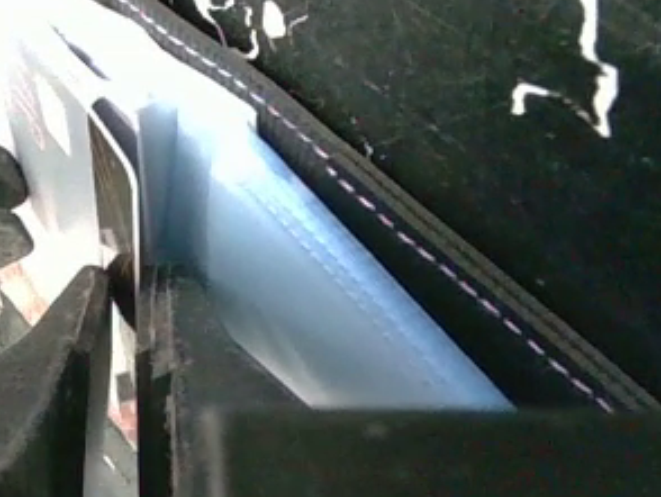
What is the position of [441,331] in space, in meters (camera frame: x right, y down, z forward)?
(0.013, 0.010, 0.111)

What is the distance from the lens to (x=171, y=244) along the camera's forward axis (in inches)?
5.54

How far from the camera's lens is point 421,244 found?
106 mm

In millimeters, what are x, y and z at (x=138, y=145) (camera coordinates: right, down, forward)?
(-28, -15, 127)

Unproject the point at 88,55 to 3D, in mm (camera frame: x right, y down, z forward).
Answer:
(-38, -30, 133)

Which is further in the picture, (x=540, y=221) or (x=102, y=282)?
(x=102, y=282)

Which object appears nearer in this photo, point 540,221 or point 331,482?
point 331,482

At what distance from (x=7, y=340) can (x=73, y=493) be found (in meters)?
0.21

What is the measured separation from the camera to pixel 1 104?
169 millimetres

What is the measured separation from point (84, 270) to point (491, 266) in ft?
0.20

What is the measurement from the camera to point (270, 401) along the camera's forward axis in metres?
0.09

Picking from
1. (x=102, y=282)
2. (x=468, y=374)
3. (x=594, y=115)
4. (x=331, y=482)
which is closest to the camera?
(x=331, y=482)

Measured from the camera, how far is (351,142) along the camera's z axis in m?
0.11

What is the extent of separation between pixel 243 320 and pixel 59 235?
0.175 feet

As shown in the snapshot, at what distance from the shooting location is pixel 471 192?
100 millimetres

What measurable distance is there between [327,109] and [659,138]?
41 millimetres

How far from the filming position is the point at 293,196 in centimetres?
11.6

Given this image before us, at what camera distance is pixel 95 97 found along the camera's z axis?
133 millimetres

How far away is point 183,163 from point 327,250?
0.03 m

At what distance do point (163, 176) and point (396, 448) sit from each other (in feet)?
0.34

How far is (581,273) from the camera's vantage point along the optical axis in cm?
9.5

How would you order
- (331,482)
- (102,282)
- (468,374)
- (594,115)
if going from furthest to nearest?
(102,282), (468,374), (594,115), (331,482)

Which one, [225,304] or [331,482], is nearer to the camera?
[331,482]
